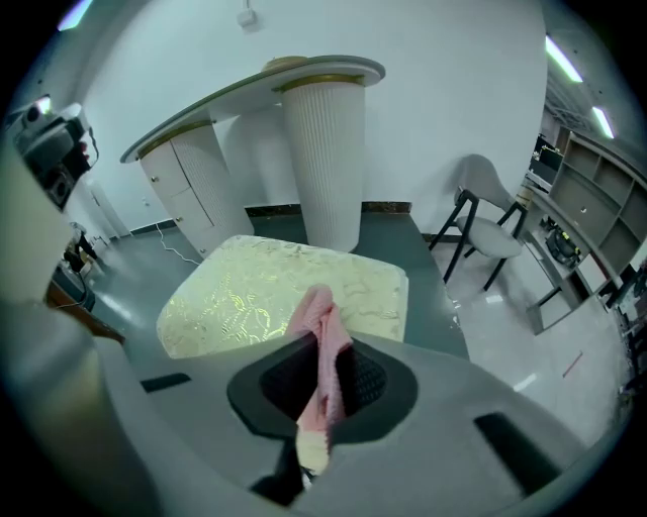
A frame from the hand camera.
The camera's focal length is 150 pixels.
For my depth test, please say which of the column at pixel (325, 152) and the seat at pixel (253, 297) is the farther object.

column

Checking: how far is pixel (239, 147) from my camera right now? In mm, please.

797

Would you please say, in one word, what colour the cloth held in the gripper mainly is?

Pink

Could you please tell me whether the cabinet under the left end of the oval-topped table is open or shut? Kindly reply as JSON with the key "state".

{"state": "shut"}

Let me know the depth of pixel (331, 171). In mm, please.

482

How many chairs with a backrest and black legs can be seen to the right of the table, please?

One chair

